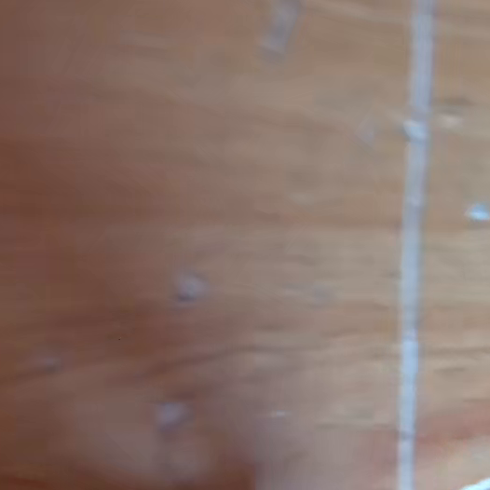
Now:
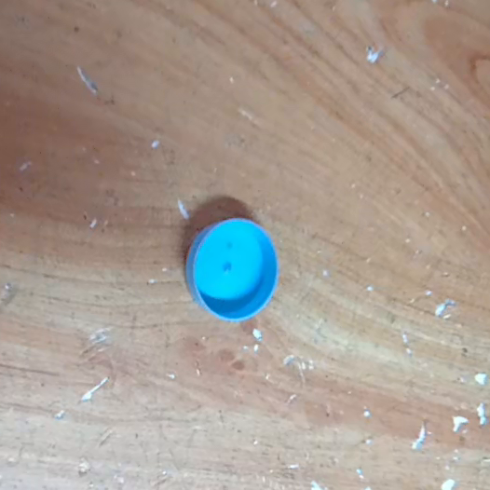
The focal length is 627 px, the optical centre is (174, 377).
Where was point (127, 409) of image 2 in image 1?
out of view
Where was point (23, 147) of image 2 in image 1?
out of view
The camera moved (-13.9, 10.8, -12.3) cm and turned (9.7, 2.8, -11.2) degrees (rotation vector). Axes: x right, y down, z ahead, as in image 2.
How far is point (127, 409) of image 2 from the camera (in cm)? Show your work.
Match in image 1: out of view, so can't triangulate
Depth ≈ 18.0 cm
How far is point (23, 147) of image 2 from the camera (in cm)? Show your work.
Match in image 1: out of view, so can't triangulate
Depth ≈ 15.6 cm
